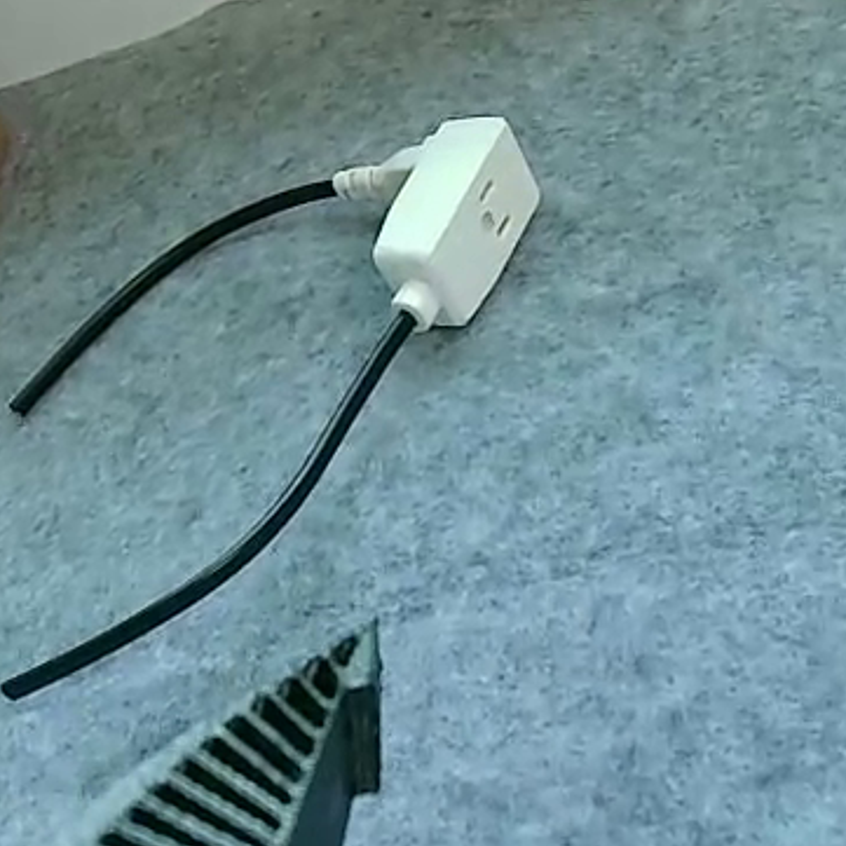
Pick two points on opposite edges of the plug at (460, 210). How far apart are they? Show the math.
Actual size ≈ 6.7 cm
Opposite edges: (410, 312), (505, 121)
Size in pixels = √((505 − 410)² + (312 − 121)²) = 213 px
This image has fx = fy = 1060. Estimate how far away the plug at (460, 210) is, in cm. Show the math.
Depth = focal length × actual size ÷ size in pixels = 1060 × 6.7 ÷ 213 = 33.3 cm
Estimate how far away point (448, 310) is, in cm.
31.9
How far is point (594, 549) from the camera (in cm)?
25.9
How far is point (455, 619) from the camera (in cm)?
26.0
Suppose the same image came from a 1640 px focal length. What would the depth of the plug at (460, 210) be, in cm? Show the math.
Depth = focal length × actual size ÷ size in pixels = 1640 × 6.7 ÷ 213 = 51.6 cm
